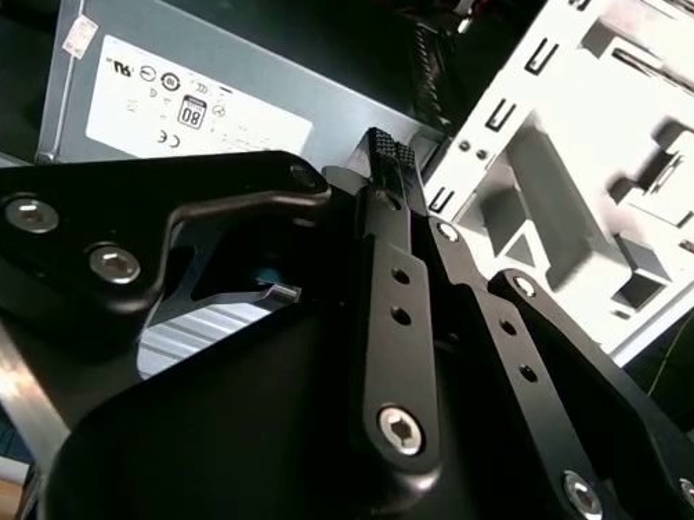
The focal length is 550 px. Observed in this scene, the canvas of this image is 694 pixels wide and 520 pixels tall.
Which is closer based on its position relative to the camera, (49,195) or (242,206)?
(49,195)

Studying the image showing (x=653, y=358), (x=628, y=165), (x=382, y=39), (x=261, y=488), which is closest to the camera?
(x=261, y=488)

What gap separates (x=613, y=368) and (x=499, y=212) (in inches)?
11.59

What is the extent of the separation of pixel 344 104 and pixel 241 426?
0.149m

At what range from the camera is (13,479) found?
38.61 inches

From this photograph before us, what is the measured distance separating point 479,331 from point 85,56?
0.551 ft

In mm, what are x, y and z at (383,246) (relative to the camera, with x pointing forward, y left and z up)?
(104, -7, 3)

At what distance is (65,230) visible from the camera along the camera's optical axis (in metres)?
0.074

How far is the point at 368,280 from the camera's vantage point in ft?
0.304

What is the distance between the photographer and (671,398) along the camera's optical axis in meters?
1.783

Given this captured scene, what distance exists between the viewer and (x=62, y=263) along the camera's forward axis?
0.229 ft

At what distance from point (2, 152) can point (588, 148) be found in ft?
1.111

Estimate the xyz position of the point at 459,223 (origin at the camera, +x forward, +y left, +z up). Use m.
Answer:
(0.408, -0.084, 0.028)

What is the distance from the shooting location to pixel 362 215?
116 mm

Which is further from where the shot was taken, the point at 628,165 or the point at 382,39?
the point at 628,165

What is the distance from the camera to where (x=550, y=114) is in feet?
1.155

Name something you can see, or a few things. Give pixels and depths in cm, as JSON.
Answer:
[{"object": "power supply", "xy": [226, 58], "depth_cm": 18.6}]

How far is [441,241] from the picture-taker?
125 mm
